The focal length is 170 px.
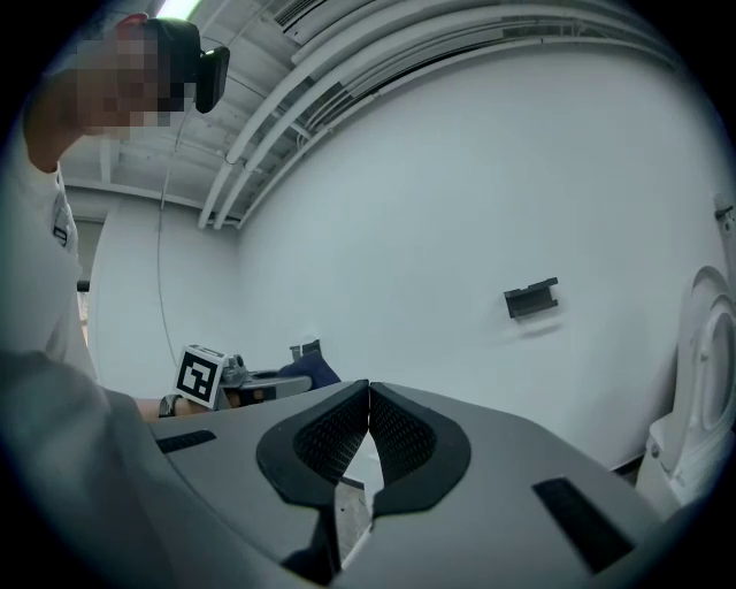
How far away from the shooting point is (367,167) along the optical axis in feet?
2.746

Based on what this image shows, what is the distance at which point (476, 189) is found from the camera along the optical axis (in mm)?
576

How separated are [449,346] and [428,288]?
0.246 meters

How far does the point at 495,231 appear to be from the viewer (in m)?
0.549

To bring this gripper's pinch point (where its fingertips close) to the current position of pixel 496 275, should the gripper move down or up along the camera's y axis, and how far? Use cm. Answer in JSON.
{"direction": "up", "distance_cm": 13.1}

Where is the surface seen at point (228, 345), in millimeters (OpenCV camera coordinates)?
(-1363, 464, 1347)

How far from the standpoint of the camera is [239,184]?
1.104m

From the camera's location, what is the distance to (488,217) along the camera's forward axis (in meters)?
0.560

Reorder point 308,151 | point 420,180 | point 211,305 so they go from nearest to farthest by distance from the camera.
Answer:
point 420,180, point 308,151, point 211,305

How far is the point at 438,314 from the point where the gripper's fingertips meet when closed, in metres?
0.613

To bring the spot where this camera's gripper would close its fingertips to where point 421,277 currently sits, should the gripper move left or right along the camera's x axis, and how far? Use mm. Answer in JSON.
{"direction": "right", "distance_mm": 212}

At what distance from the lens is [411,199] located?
716 mm

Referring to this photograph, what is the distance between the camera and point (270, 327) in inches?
49.08

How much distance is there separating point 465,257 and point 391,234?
0.336m

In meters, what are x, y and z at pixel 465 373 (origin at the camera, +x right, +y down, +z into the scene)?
(0.362, 0.295, 0.591)

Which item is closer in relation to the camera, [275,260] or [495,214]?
[495,214]

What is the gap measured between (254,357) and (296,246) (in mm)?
1116

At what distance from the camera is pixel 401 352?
72.6cm

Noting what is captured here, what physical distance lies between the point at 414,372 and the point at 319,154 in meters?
1.536

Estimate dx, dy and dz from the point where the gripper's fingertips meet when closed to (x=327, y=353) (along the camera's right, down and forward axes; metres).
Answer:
(-0.244, 0.269, 0.835)

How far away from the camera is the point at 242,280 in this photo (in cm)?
157.1

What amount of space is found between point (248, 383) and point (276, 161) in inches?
80.74

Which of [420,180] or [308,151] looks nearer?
[420,180]

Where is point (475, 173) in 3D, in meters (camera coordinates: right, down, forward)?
(0.437, -0.520, 0.572)

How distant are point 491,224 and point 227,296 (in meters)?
2.145

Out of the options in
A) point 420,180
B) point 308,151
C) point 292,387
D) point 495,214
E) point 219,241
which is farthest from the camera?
point 219,241
